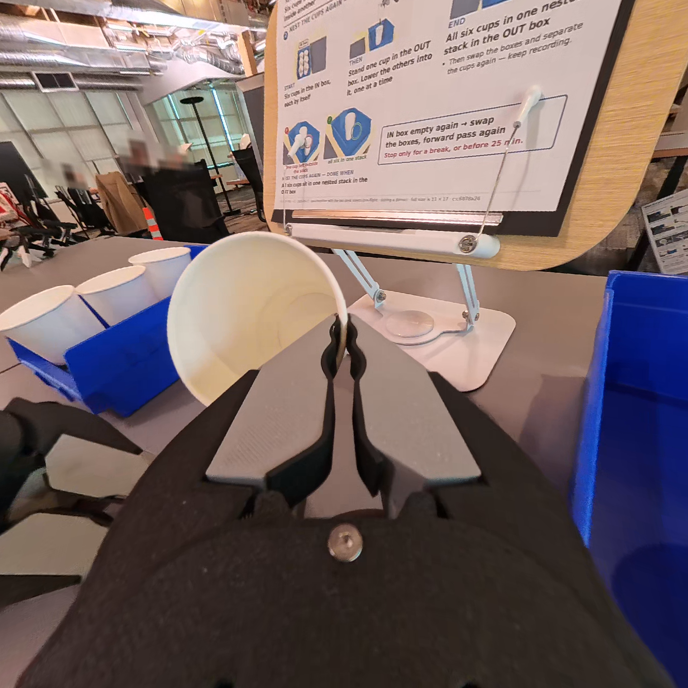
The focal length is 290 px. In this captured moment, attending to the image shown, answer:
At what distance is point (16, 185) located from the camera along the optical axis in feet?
15.691

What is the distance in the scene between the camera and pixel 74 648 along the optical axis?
41mm

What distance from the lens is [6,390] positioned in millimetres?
419

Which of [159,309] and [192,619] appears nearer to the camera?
[192,619]

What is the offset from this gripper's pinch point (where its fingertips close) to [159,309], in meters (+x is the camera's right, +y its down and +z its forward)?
(-0.209, -0.025, 0.176)

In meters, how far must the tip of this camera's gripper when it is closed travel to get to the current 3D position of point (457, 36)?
0.212

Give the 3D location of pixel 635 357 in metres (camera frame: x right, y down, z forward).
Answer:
(0.251, 0.012, 0.249)

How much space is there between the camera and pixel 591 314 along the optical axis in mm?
356

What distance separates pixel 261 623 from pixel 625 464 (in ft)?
0.906

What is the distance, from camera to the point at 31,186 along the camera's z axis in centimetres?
449.0

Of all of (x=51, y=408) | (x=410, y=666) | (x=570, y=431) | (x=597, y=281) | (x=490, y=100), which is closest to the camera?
(x=410, y=666)

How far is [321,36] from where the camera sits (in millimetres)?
260

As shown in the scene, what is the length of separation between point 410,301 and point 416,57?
0.275 m

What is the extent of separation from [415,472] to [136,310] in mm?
470

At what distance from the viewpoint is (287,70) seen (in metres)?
0.292

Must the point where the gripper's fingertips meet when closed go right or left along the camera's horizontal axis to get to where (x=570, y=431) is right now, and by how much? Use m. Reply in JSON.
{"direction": "right", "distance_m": 0.186}

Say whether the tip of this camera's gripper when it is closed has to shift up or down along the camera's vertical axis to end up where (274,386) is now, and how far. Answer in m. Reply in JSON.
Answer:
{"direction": "down", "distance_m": 0.028}

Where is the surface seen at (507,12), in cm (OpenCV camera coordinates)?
(10.0, -20.3, 17.7)

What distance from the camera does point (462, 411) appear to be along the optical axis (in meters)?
0.081

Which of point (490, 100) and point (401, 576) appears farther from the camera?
point (490, 100)

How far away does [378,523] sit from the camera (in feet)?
0.172

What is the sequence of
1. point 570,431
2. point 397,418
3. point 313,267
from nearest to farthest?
1. point 397,418
2. point 313,267
3. point 570,431

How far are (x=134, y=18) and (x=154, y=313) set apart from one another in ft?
19.164

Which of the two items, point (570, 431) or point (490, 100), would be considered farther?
point (570, 431)

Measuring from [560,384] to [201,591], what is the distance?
1.072ft

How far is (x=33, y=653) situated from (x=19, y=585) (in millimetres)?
100

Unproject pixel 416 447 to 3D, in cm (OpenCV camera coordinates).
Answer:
(1.8, 2.5, 7.1)
